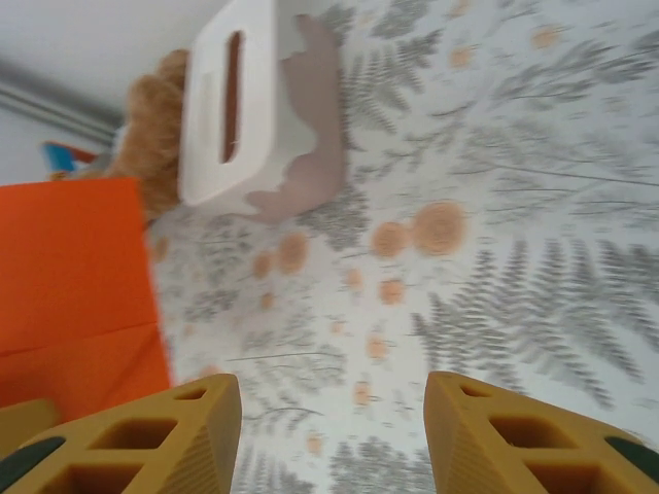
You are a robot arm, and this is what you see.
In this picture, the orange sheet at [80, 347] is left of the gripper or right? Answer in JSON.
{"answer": "left"}

